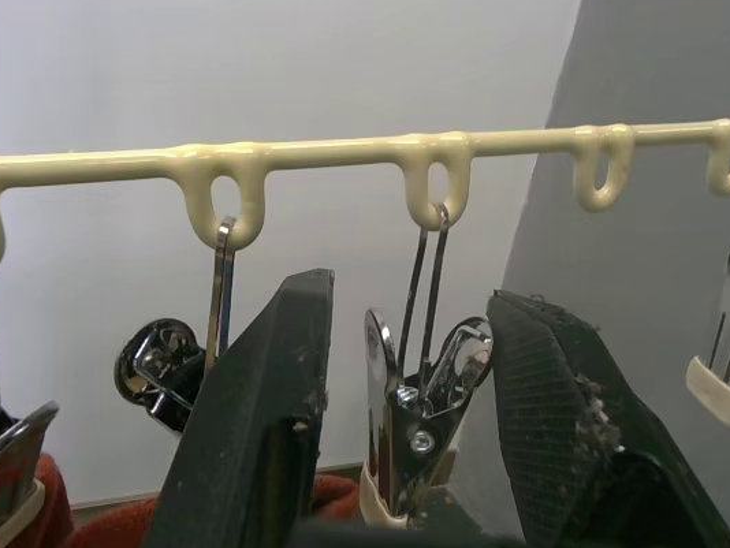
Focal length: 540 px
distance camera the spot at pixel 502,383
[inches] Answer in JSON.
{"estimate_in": 3.7}
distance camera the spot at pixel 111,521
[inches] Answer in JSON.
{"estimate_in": 6.4}
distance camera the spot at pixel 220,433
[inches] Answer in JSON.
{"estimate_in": 2.5}
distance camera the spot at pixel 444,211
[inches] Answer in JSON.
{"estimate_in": 6.7}
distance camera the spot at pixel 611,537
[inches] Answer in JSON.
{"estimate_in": 2.6}
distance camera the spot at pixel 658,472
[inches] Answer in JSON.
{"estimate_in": 2.4}
